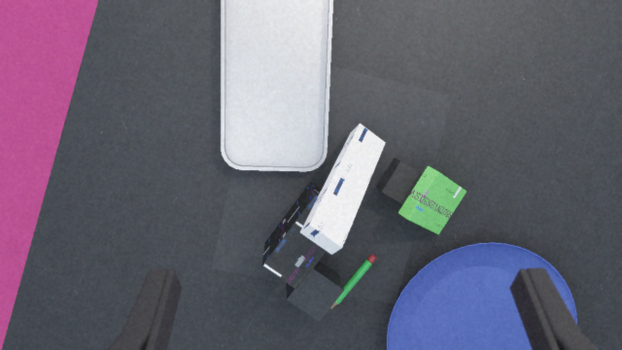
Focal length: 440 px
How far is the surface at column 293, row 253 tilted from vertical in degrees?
90°
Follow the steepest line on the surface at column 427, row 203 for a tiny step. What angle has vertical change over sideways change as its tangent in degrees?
35°
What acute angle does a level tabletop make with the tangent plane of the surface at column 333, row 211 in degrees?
46°
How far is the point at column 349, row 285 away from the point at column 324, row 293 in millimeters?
56 millimeters
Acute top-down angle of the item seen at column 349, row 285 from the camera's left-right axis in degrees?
51°
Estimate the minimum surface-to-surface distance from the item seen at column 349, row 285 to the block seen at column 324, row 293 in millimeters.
13 millimeters
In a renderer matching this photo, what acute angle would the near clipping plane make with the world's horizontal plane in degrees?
10°
